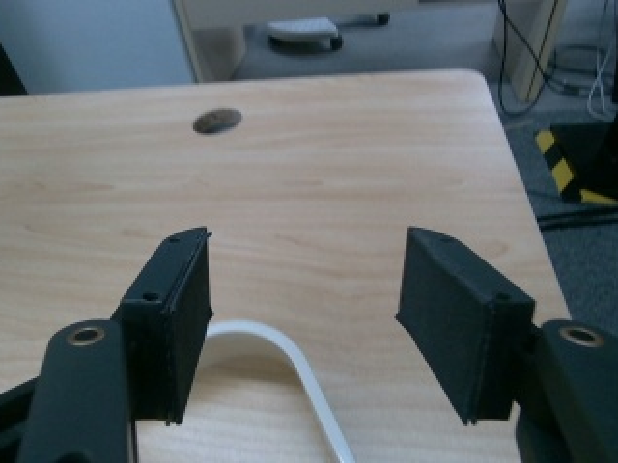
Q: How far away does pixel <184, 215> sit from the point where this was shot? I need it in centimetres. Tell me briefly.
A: Depth: 30.4 cm.
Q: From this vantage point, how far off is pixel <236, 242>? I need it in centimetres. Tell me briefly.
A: Pixel <236, 242> sits about 28.0 cm away.
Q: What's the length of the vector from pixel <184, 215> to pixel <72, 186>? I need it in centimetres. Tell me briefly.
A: roughly 12.3 cm
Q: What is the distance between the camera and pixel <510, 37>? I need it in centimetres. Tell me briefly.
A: The depth is 139.7 cm.
